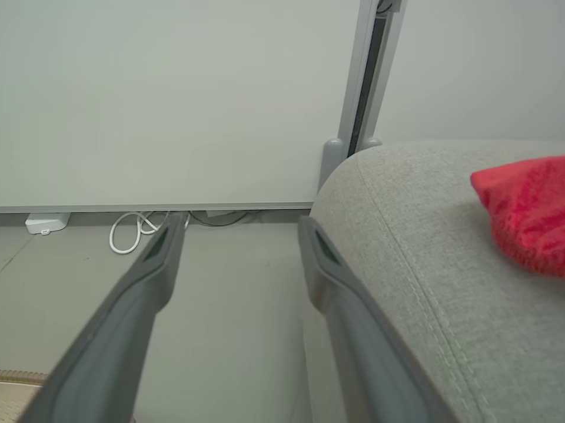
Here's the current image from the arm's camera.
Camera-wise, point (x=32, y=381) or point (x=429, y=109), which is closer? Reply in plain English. Going with point (x=32, y=381).
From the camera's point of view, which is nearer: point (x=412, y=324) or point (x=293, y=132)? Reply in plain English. Point (x=412, y=324), by the look of it.
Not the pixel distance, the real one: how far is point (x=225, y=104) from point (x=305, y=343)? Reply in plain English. approx 43.9 cm
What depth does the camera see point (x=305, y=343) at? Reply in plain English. That's 36.2 cm.
